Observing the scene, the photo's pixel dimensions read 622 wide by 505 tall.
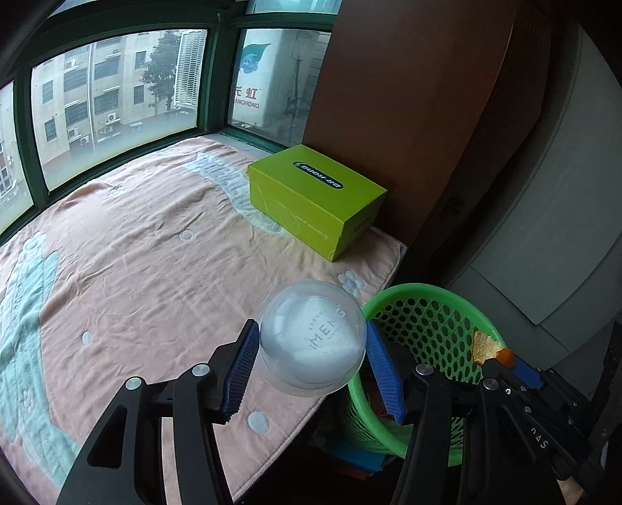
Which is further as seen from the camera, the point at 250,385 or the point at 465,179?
the point at 465,179

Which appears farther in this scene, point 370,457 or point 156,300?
point 370,457

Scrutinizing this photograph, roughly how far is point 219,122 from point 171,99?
21.2cm

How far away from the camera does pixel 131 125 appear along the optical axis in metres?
0.474

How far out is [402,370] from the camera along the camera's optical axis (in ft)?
0.252

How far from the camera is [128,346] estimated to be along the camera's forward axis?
221 millimetres

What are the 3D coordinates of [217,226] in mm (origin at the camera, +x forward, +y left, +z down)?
(393, 163, -67)

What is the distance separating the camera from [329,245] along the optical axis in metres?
0.367

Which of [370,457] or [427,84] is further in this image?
[370,457]

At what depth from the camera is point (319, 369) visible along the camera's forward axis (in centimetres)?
11.5

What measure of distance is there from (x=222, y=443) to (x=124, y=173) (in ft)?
2.100

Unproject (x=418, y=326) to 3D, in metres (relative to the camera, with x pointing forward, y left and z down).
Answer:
(0.388, -0.194, 0.110)

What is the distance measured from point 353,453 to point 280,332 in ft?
1.342

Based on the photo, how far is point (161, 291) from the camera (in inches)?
11.23

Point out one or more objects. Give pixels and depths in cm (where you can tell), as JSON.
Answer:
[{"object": "clear plastic lid", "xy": [312, 344]}, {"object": "green box", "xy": [316, 199], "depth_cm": 34.5}]

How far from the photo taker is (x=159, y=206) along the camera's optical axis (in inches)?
15.61

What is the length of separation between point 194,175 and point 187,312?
0.366 m

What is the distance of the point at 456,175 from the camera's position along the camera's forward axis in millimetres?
345
